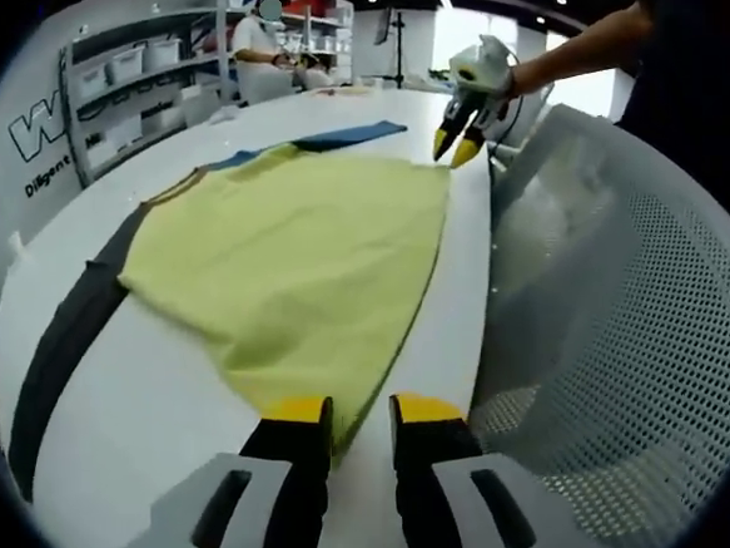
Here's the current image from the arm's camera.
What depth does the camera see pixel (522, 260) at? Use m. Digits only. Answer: 0.200
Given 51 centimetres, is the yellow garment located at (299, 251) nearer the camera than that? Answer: Yes
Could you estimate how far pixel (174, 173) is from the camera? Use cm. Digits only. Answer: 40.4
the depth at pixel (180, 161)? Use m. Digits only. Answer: 0.466
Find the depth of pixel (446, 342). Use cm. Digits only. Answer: 15.8
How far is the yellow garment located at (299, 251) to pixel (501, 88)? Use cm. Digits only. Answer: 32.0
